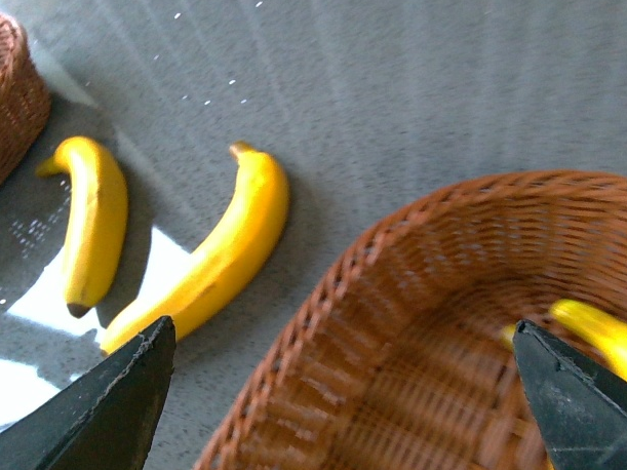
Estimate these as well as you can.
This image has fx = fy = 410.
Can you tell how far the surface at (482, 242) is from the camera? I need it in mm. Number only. 216
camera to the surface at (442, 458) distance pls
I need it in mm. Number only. 200
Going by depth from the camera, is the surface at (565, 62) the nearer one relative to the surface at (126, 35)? Yes.
